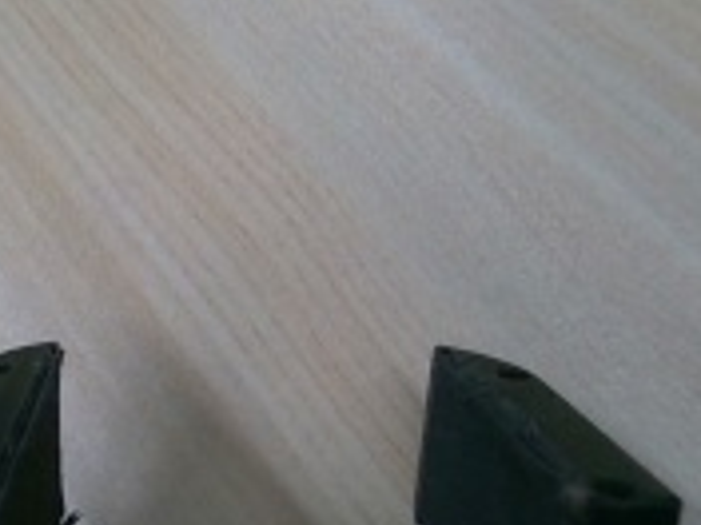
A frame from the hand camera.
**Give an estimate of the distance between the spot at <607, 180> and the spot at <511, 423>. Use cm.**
5.7 cm or so.

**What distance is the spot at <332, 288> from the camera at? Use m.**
I'd say 0.122 m.

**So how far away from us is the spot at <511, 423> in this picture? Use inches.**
It's roughly 3.1 in from the lens.

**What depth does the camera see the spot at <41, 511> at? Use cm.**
Roughly 7.9 cm from the viewpoint.

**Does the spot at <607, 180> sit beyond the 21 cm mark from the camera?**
no

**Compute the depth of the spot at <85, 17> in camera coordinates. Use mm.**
About 137 mm from the camera.

